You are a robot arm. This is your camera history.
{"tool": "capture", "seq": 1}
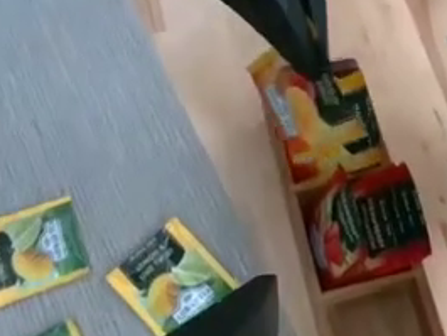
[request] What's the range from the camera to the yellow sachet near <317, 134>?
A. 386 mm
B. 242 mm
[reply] A
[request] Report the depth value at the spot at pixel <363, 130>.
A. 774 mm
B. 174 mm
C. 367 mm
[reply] C
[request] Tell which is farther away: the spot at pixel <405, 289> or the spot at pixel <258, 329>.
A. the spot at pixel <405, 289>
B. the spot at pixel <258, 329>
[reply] A
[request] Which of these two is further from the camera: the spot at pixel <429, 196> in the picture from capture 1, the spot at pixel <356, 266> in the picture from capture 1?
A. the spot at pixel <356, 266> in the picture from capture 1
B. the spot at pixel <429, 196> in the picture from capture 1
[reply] B
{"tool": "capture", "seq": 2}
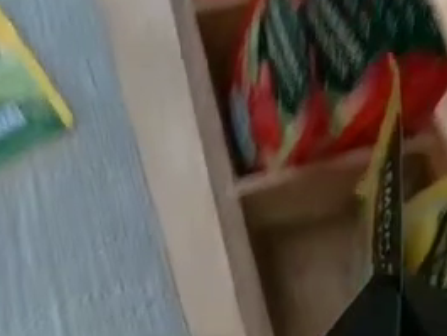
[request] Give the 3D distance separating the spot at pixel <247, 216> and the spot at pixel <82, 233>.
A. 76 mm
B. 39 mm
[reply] A
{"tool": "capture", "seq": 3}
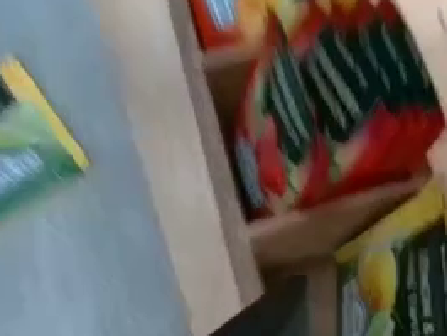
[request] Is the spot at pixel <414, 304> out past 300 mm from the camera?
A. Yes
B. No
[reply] B
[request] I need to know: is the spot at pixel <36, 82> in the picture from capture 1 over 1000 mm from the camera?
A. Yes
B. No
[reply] B
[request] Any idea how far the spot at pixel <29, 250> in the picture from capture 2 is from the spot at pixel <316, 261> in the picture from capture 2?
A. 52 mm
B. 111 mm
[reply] B
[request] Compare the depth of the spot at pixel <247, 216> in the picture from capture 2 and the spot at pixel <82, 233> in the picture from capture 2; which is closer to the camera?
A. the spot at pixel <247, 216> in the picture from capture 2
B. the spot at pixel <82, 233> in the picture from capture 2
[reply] A
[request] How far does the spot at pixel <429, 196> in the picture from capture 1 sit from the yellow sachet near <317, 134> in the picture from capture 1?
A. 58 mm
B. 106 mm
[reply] B
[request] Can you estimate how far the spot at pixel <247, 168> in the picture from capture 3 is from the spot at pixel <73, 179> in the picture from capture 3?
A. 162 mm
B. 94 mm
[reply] B
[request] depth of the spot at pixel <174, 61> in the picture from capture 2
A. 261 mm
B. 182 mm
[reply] A
